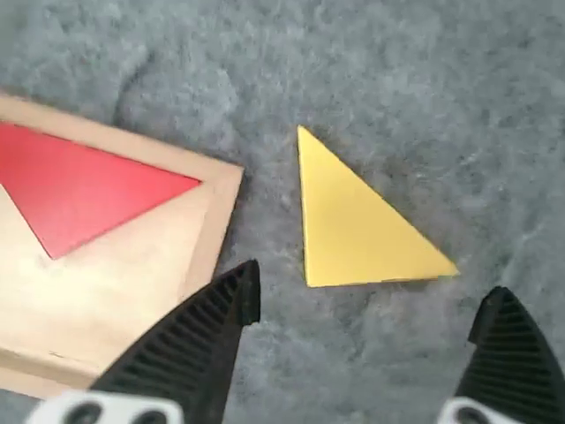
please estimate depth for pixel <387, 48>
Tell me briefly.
Pixel <387, 48> lies at roughly 6.6 in from the camera.
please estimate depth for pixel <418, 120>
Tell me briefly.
Pixel <418, 120> lies at roughly 6.8 in from the camera.
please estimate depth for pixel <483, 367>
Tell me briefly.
Pixel <483, 367> lies at roughly 3.4 in from the camera.
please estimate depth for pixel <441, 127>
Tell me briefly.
Pixel <441, 127> lies at roughly 6.8 in from the camera.
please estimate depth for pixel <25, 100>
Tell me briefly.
Pixel <25, 100> lies at roughly 6.1 in from the camera.
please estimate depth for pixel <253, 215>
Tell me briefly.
Pixel <253, 215> lies at roughly 6.8 in from the camera.
